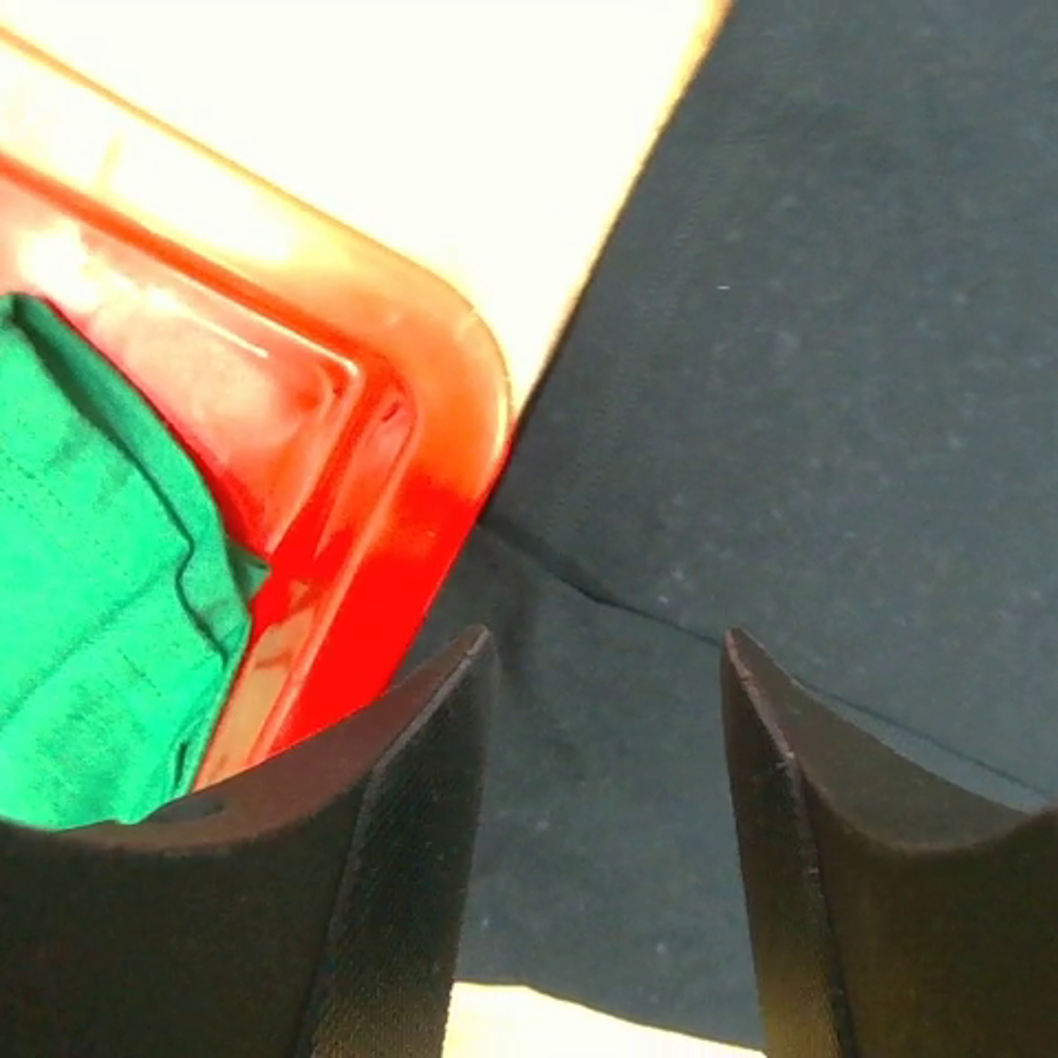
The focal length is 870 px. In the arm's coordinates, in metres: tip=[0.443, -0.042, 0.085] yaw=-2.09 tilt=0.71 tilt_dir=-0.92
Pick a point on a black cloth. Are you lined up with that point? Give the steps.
Black cloth: pixel (940, 391)
Where the gripper would land if it went straight down: (531, 562)
Gap right in the image ≈ 0.111 m
Gap up in the image ≈ 0.038 m
Image right, in the arm's axes = (cos(yaw), sin(yaw)) = (cos(-2.09), sin(-2.09)) = (-0.496, -0.868)
Image up, in the arm's axes = (-sin(yaw), cos(yaw)) = (0.868, -0.496)
Move = gap right × image right + gap up × image up = 0.111 × (-0.496, -0.868) + 0.038 × (0.868, -0.496) = (-0.022, -0.115) m
Target = tip + move = (0.443, -0.042) + (-0.022, -0.115) = (0.421, -0.157) m
Distance to move = √((-0.022)² + (-0.115)²) = 0.117 m
Lined up (within 0.02 m)? 0.117 ≥ 0.02, so no
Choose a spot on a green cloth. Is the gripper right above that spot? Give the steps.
Green cloth: pixel (93, 589)
Where the gripper would land if it went straight down: (531, 562)
Gap right in the image ≈ -0.092 m
Gap up in the image ≈ 0.004 m
Image right, in the arm's axes = (cos(yaw), sin(yaw)) = (cos(-2.09), sin(-2.09)) = (-0.496, -0.868)
Image up, in the arm's axes = (-sin(yaw), cos(yaw)) = (0.868, -0.496)
Move = gap right × image right + gap up × image up = -0.092 × (-0.496, -0.868) + 0.004 × (0.868, -0.496) = (0.049, 0.078) m
Target = tip + move = (0.443, -0.042) + (0.049, 0.078) = (0.492, 0.036) m
Distance to move = √(0.049² + 0.078²) = 0.092 m
Lined up (within 0.02 m)? 0.092 ≥ 0.02, so no
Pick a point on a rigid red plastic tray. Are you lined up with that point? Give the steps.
Rigid red plastic tray: pixel (329, 384)
Where the gripper would land if it went straight down: (531, 562)
Gap right in the image ≈ -0.043 m
Gap up in the image ≈ 0.043 m
Image right, in the arm's axes = (cos(yaw), sin(yaw)) = (cos(-2.09), sin(-2.09)) = (-0.496, -0.868)
Image up, in the arm's axes = (-sin(yaw), cos(yaw)) = (0.868, -0.496)
Move = gap right × image right + gap up × image up = -0.043 × (-0.496, -0.868) + 0.043 × (0.868, -0.496) = (0.059, 0.016) m
Target = tip + move = (0.443, -0.042) + (0.059, 0.016) = (0.502, -0.026) m
Distance to move = √(0.059² + 0.016²) = 0.061 m
Lined up (within 0.02 m)? 0.061 ≥ 0.02, so no
